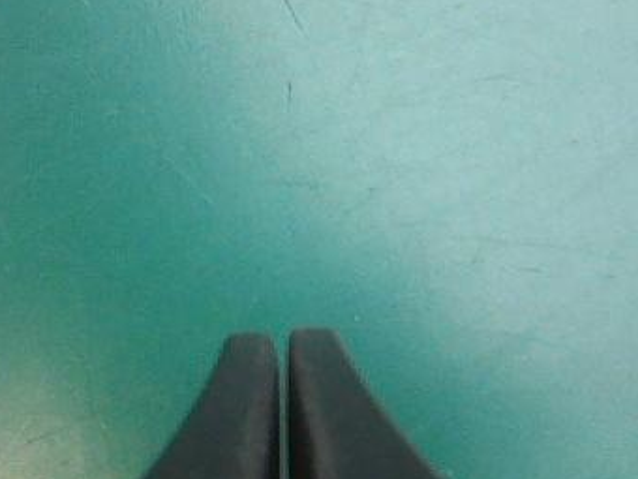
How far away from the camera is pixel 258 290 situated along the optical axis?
22.9cm

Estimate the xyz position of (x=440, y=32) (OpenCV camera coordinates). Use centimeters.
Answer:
(3.0, -5.2, 23.1)

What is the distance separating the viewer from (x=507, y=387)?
225 mm

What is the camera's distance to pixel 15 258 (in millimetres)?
232

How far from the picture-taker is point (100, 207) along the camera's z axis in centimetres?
23.2

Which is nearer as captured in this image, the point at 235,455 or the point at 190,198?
the point at 235,455

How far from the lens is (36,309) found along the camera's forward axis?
23.1 centimetres

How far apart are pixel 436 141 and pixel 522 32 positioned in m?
0.035

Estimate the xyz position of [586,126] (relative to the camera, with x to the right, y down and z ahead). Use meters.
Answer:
(0.065, -0.028, 0.228)

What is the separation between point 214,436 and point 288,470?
0.022m

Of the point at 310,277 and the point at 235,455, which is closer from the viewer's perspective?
the point at 235,455

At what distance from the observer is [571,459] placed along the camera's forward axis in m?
0.223

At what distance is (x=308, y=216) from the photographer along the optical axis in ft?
0.752

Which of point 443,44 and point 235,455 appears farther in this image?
point 443,44

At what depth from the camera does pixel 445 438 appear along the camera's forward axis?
225 millimetres

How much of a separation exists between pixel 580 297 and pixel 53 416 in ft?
0.426

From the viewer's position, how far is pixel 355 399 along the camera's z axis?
9.8cm

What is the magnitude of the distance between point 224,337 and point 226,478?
14.5cm

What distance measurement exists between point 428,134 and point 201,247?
0.206ft

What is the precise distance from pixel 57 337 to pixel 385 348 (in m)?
0.081

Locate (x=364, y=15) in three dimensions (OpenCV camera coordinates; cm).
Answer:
(1.2, -5.7, 23.2)
